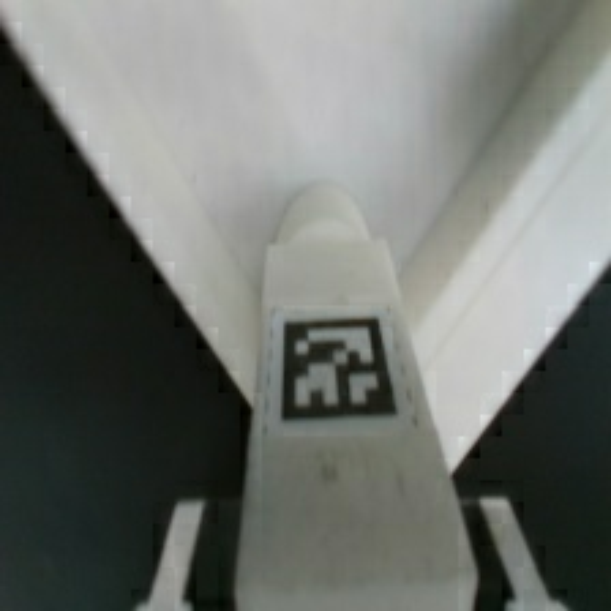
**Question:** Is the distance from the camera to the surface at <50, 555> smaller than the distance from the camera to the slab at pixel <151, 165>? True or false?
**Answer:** False

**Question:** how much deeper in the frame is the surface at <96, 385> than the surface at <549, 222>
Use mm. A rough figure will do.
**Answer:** 38

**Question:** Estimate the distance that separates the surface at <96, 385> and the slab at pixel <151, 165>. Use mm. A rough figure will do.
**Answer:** 56

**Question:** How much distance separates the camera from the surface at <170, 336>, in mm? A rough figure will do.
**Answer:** 148

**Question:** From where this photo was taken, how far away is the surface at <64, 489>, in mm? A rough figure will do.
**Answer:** 160

